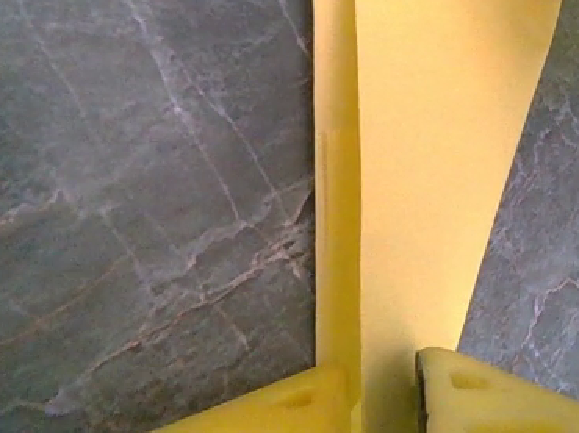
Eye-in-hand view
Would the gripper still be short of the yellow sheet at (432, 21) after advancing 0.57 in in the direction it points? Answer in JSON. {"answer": true}
